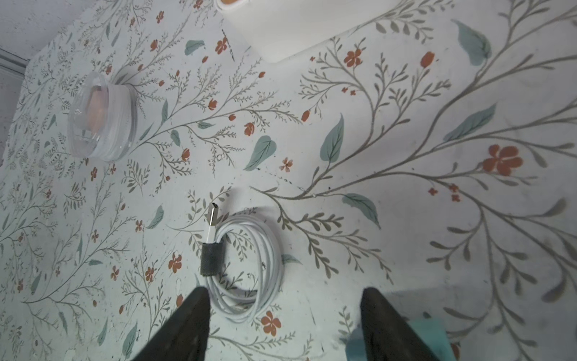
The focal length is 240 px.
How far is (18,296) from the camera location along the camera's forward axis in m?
0.354

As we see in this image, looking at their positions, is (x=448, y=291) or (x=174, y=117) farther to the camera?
(x=174, y=117)

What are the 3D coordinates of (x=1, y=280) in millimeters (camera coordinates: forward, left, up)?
(394, 465, -150)

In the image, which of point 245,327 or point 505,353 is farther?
point 245,327

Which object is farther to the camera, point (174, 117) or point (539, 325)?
point (174, 117)

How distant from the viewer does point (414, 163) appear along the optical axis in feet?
0.475

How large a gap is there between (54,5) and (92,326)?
1.885 ft

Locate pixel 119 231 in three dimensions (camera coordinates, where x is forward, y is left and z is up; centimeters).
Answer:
(26.9, 18.7, -5.2)

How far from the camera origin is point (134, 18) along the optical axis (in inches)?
13.54

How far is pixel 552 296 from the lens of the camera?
0.112m

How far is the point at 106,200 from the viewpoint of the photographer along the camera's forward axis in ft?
0.960

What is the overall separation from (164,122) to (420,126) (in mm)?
253

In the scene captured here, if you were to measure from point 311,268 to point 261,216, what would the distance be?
0.052 meters

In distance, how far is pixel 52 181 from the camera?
374 mm

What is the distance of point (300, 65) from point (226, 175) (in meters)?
0.107

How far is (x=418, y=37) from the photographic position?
155 mm

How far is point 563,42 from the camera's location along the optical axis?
0.122 metres
